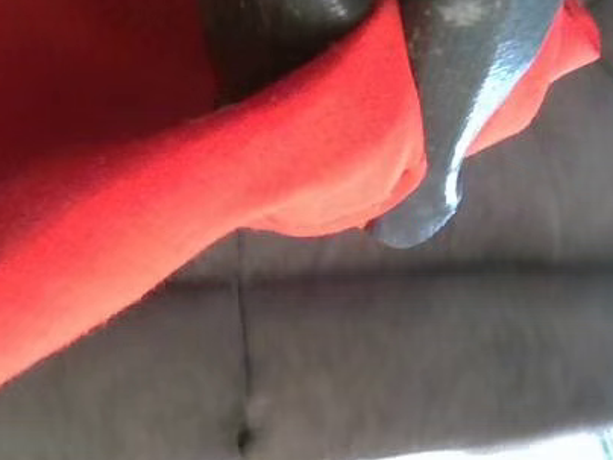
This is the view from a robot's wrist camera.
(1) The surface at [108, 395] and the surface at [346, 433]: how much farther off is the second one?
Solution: I'd say 9.4 centimeters.
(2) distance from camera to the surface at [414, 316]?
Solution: About 69.9 centimeters from the camera.
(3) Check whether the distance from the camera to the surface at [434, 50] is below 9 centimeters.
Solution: yep
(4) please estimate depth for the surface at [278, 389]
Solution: Looks like 65.1 centimeters.
